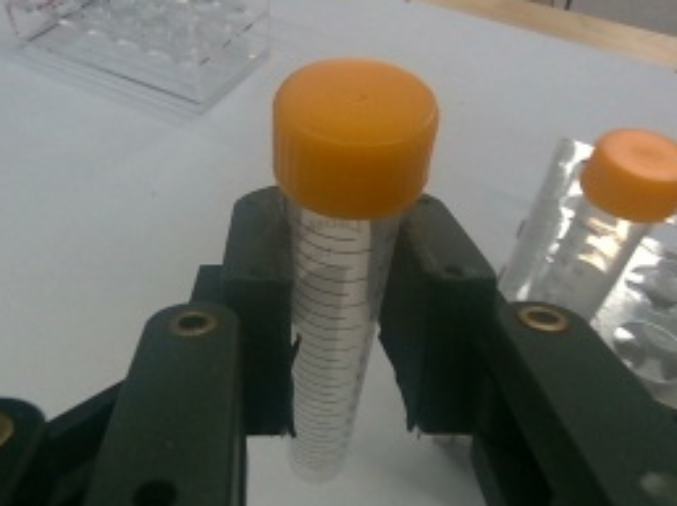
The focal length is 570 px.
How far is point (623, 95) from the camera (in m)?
0.371
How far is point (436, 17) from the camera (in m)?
0.437
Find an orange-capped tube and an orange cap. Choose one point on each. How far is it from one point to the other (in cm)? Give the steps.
Orange-capped tube: at (352, 103), depth ~ 6.3 cm
Orange cap: at (638, 169), depth ~ 11.9 cm
Gap across the image ~ 6.6 cm
Depth gap = 11.9 - 6.3 = 5.6 cm
Distance = sqrt(gap across the image**2 + depth gap**2) = sqrt(6.6**2 + 5.6**2) = 8.7 cm
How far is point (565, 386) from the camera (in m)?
0.061
